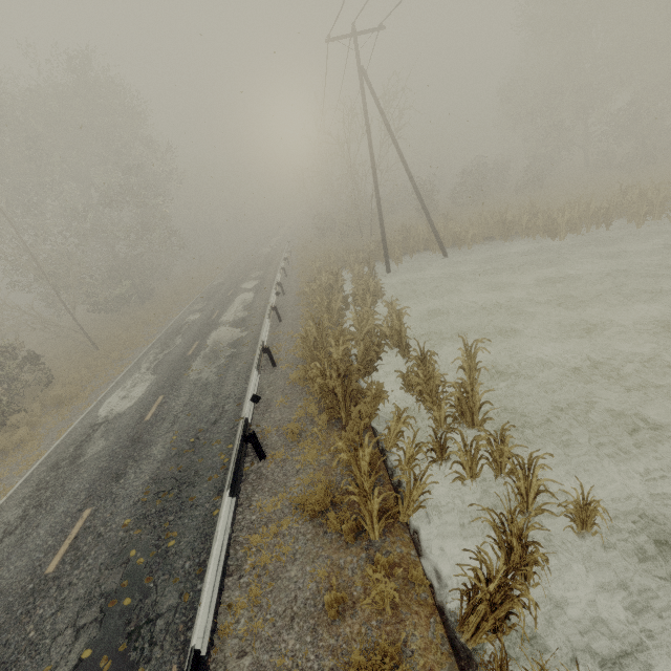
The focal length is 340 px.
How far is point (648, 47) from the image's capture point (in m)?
25.9

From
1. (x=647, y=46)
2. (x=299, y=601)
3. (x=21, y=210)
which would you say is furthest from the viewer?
(x=647, y=46)

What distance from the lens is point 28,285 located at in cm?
2350

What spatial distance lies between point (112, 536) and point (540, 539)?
28.3 feet

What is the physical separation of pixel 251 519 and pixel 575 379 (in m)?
9.01

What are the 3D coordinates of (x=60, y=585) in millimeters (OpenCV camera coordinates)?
(-5390, 4897, 6570)

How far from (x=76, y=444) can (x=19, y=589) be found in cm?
558

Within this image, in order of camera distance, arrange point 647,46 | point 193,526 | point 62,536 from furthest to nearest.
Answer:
point 647,46 > point 62,536 > point 193,526

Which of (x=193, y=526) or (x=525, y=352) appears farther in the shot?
(x=525, y=352)

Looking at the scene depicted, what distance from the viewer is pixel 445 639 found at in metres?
4.70

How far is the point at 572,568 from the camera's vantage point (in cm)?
537

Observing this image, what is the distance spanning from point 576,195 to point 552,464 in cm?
2645

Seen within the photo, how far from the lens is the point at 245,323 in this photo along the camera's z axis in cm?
1842

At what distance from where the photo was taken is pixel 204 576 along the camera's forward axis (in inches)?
240

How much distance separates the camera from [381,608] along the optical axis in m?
5.06

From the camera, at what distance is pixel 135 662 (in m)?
5.10

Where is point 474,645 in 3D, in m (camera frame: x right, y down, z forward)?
(1.90, 4.23, 4.58)

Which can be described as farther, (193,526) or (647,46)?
(647,46)

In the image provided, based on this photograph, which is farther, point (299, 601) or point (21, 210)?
point (21, 210)

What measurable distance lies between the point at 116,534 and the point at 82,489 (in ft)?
8.87

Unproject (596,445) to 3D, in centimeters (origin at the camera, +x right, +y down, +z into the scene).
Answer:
(562, 236, 723)
